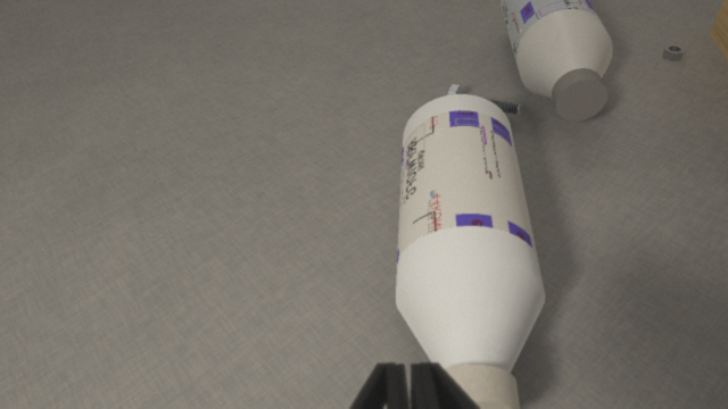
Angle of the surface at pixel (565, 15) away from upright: 83 degrees
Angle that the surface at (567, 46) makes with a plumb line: 57 degrees
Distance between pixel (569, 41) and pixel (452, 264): 20.0 cm
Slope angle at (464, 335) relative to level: 32 degrees
